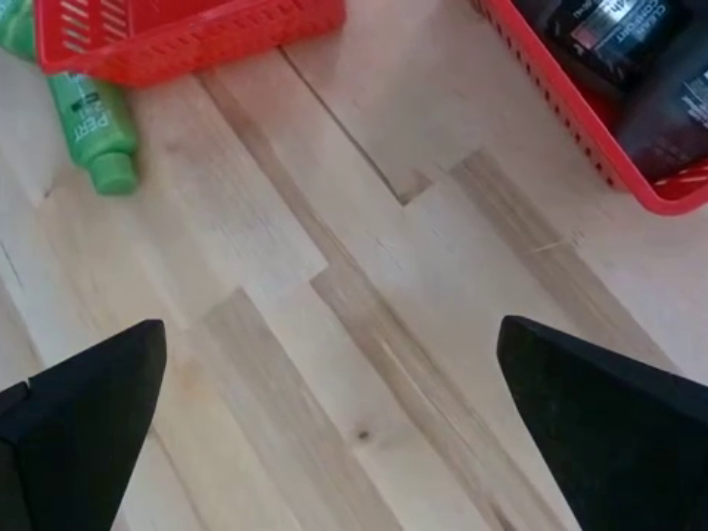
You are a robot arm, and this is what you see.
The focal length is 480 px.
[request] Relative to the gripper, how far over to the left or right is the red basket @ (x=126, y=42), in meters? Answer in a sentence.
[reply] Relative to the jaws, the side-to-side position of the red basket @ (x=126, y=42) is 0.087 m left.
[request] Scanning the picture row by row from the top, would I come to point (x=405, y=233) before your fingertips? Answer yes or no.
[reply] Yes.
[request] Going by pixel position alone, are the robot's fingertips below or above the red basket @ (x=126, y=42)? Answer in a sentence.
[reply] The robot's fingertips appear below the red basket @ (x=126, y=42) in the shot.
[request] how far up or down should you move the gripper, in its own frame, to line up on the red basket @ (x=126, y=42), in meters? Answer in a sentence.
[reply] The gripper's vertical error to the red basket @ (x=126, y=42), expressed in its own frame, is 0.074 m up.
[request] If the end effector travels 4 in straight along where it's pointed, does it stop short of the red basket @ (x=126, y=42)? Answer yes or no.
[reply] Yes.
